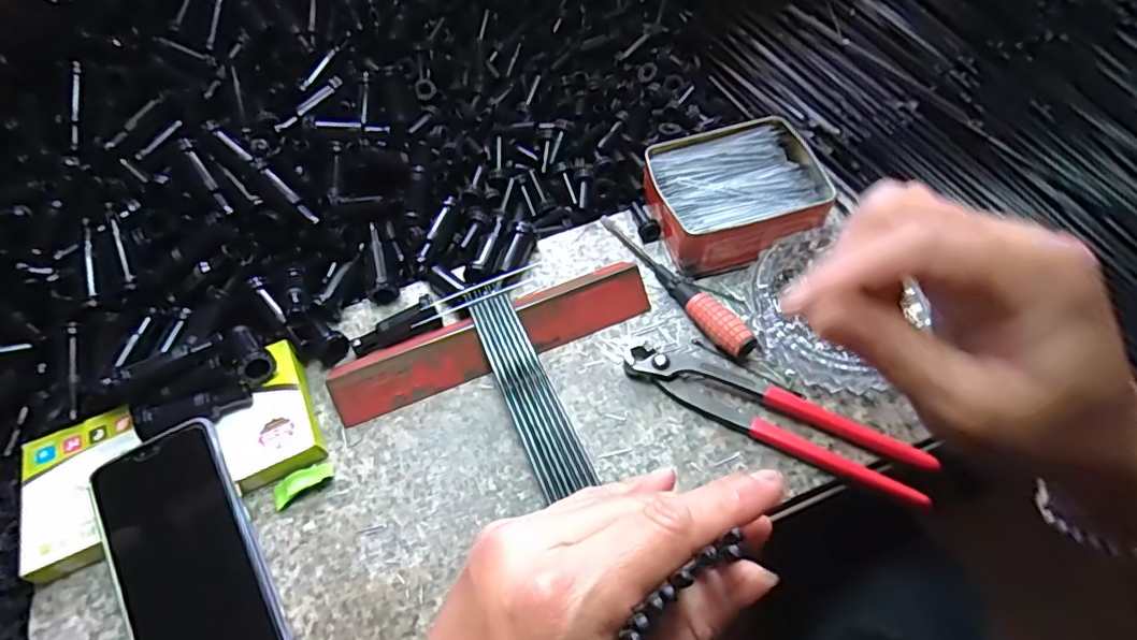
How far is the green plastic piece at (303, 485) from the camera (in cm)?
38.7
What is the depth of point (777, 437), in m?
0.379
